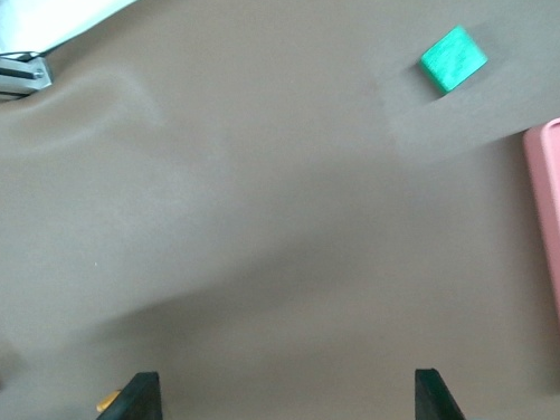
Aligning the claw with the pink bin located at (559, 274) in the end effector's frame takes 11.4 inches right and 1.6 inches down.
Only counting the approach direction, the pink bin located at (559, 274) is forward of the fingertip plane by 12.6 inches.
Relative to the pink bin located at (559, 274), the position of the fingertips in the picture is lower.
